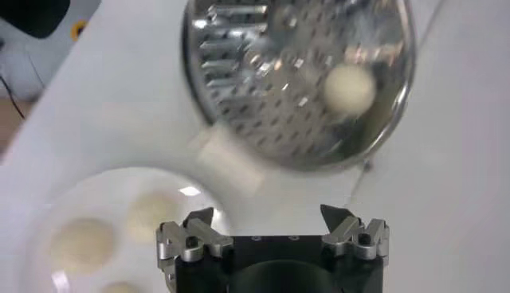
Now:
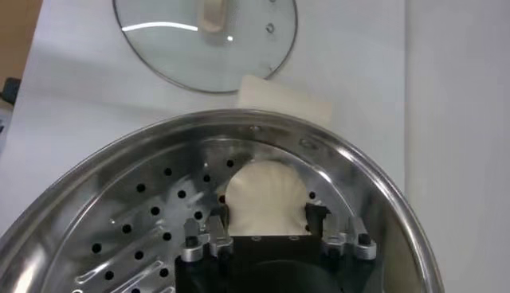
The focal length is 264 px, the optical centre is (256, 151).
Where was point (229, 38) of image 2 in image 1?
out of view
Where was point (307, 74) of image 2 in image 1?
out of view
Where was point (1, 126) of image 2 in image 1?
out of view
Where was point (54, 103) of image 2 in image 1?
out of view
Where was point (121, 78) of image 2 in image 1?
out of view
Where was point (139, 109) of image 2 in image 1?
out of view
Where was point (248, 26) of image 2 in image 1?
out of view
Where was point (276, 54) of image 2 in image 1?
out of view
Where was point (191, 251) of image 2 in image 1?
on the gripper
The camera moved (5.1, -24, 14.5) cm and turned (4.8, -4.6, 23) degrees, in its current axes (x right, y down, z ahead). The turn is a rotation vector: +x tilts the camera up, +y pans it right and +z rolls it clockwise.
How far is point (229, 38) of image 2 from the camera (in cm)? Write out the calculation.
Same point in image 1: out of view, so can't triangulate
Estimated depth: about 41.6 cm
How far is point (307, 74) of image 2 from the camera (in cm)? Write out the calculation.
Same point in image 1: out of view, so can't triangulate
Estimated depth: about 44.3 cm
